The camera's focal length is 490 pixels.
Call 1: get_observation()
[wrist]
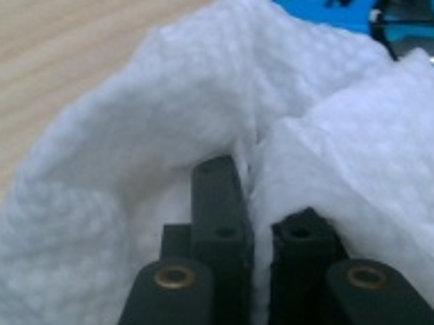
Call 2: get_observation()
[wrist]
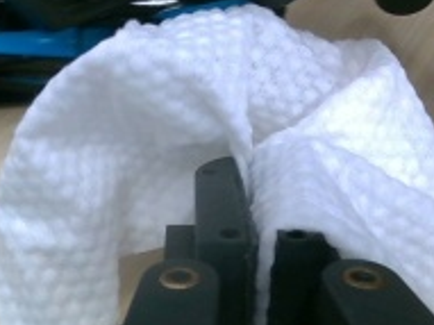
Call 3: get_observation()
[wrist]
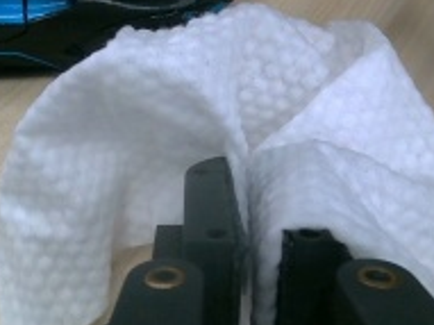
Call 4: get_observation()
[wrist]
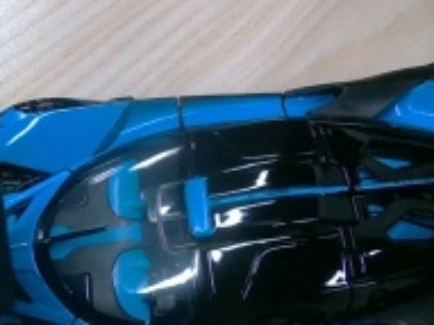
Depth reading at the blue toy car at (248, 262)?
0.085 m
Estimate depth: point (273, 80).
0.145 m
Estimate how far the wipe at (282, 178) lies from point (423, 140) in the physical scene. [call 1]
0.024 m
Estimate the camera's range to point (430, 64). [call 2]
0.211 m
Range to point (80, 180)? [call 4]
0.093 m
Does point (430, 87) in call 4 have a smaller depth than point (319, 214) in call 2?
no
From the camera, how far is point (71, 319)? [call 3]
0.093 m
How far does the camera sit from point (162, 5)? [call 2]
0.129 m
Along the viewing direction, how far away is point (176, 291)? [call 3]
0.057 m
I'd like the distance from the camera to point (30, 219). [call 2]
0.092 m
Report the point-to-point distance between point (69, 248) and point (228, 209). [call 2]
0.037 m
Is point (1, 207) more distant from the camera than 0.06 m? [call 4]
yes
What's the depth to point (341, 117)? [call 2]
0.090 m
